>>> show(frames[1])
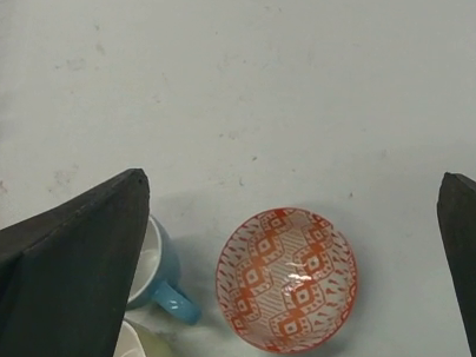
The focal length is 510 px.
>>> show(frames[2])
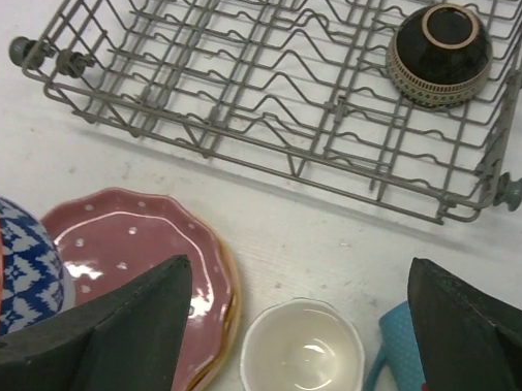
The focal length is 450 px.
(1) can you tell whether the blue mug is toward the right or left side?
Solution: Right
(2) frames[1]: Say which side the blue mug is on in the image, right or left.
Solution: Left
